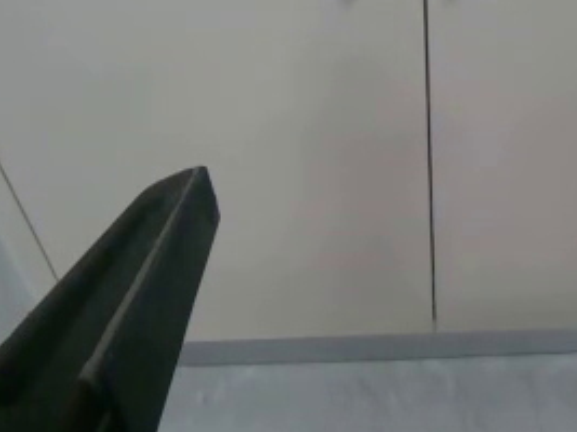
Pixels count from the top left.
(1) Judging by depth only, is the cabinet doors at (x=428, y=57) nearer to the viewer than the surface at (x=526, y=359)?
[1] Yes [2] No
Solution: 1
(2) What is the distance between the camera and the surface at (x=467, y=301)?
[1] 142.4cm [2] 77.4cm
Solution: 2
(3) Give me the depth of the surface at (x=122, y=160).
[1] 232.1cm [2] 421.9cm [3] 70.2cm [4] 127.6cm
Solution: 3
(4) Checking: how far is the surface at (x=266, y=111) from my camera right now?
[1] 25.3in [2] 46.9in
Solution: 1
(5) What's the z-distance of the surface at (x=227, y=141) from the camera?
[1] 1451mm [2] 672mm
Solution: 2
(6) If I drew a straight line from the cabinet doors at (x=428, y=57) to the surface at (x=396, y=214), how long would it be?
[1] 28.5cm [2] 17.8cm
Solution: 2
